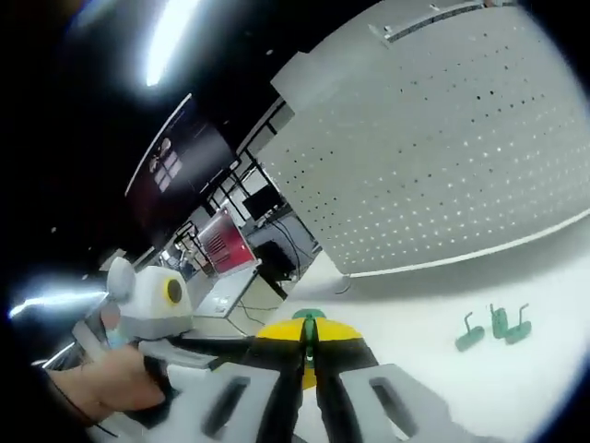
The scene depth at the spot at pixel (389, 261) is 38.5 cm.
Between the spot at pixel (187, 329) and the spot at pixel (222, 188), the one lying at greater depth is the spot at pixel (222, 188).
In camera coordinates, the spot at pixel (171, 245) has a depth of 455.4 cm.
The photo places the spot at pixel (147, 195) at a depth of 61.3 cm.
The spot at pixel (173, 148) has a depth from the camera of 54.3 cm.
